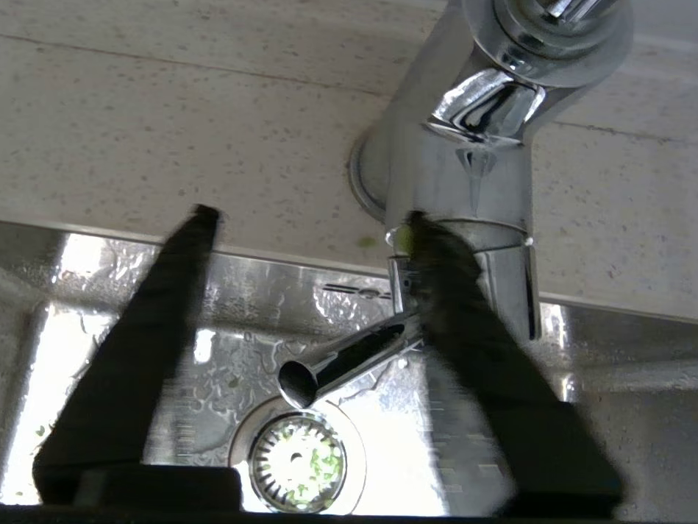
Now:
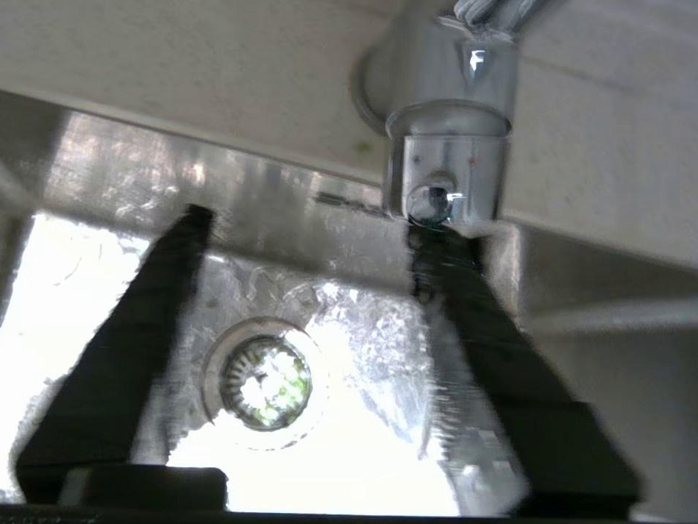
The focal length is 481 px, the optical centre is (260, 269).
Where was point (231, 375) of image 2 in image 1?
[260, 457]
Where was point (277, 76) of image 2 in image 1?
[267, 174]
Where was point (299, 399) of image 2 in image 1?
[335, 478]
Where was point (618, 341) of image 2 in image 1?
[693, 405]
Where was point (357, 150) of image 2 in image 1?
[361, 246]
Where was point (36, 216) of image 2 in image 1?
[48, 309]
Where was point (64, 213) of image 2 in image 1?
[76, 303]
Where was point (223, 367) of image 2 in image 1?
[250, 449]
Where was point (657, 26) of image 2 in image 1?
[692, 76]
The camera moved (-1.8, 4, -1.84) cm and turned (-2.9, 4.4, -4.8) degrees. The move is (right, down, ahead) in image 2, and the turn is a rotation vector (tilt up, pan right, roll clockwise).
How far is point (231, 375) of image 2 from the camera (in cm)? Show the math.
Match in image 1: (260, 457)
Lens distortion: small
Corrected for the turn = (260, 457) rotated by (2.9, -4.4, 4.8) degrees = (209, 428)
Parallax in y = 428 − 375 = 53 px
Pixels from centre = 428 − 269 = 159 px
Depth = (focal length × move down − pixels from centre × move ahead) / parallax = (481 × 4 − 159 × (-1.84)) / 53 = (1924 − (-292.56)) / 53 = 2216.56 / 53 = 41.8 cm
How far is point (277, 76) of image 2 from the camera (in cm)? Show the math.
Match in image 1: (267, 174)
Lens distortion: small
Corrected for the turn = (267, 174) rotated by (2.9, -4.4, 4.8) degrees = (239, 148)
Parallax in y = 148 − 76 = 72 px
Pixels from centre = 148 − 269 = -121 px
Depth = (focal length × move down − pixels from centre × move ahead) / parallax = (481 × 4 − (-121) × (-1.84)) / 72 = (1924 − 222.64) / 72 = 1701.36 / 72 = 23.6 cm
